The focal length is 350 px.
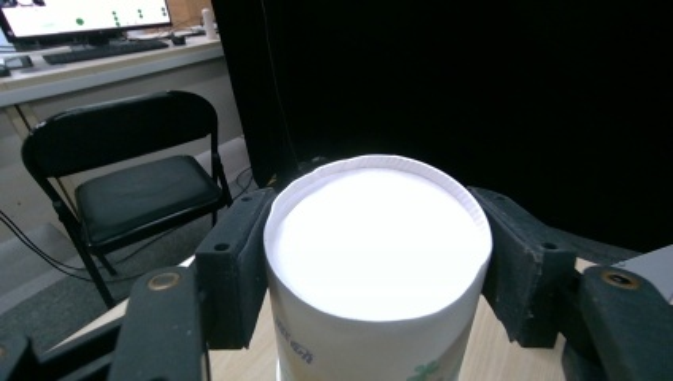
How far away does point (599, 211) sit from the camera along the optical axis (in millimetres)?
857

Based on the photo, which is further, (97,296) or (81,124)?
(97,296)

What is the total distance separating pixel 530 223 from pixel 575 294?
0.73 inches

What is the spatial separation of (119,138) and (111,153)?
0.05 metres

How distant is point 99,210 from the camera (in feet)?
3.37

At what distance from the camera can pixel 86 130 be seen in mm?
802

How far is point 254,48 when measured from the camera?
4.378ft

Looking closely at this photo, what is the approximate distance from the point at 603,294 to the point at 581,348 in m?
0.01

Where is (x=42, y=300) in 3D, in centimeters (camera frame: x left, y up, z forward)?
(114.8, -42.9, 133.2)

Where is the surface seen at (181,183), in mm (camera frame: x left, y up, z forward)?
(517, 25, 1147)

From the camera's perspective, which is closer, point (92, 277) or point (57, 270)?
point (92, 277)

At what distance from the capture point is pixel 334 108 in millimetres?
1256

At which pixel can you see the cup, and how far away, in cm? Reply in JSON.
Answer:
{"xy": [378, 245], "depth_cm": 8.4}

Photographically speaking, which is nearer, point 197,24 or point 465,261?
point 465,261

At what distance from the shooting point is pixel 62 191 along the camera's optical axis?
1297mm

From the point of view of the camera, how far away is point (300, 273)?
0.258ft

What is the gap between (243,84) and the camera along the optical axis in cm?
145.7

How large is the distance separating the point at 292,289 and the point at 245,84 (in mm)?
1501
